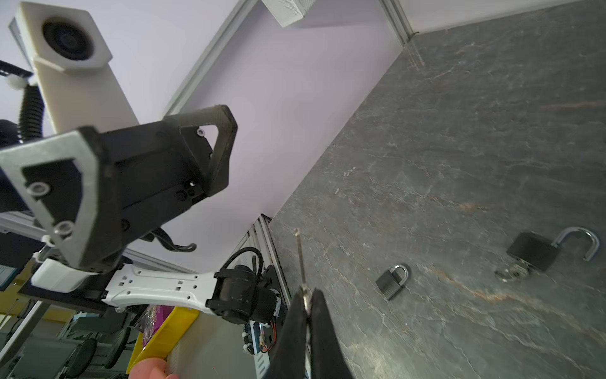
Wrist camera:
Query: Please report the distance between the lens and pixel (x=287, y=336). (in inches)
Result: 2.6 in
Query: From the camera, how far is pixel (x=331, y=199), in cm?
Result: 53.1 cm
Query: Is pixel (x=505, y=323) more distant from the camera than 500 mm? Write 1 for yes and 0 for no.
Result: 0
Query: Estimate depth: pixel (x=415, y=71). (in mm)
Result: 546 mm
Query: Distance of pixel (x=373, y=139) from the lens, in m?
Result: 0.531 m
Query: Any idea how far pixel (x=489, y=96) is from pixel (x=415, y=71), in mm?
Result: 220 mm
